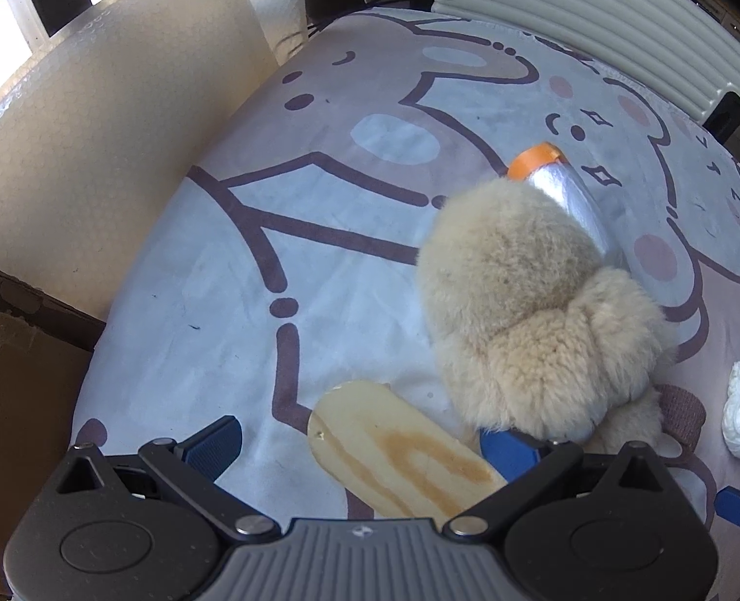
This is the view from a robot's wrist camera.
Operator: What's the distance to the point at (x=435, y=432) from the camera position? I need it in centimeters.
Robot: about 14.0 cm
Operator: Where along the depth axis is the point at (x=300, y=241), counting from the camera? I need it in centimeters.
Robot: about 20.6 cm
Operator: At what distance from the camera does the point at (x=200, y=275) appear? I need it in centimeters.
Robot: about 20.0 cm
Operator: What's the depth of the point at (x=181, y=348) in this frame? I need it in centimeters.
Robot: about 18.1 cm
